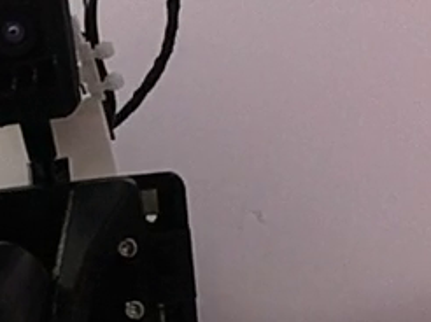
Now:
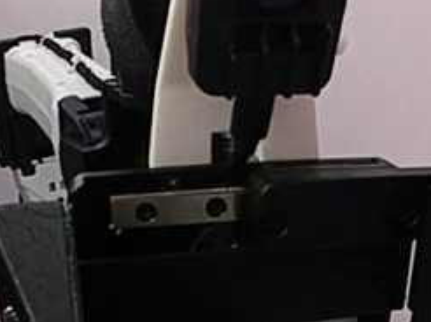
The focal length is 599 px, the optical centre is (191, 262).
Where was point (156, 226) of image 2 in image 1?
moved
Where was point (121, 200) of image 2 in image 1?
moved
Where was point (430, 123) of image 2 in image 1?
[307, 124]
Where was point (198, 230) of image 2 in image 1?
moved
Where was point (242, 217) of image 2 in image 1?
moved
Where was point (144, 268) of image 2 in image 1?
moved
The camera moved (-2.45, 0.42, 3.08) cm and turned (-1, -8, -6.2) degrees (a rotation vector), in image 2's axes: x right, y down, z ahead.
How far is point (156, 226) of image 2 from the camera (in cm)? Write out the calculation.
Same point in image 1: it moved, so can't triangulate
Depth by eye ≈ 16.7 cm
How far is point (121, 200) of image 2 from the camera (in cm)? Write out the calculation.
Same point in image 1: it moved, so can't triangulate
Depth by eye ≈ 16.1 cm
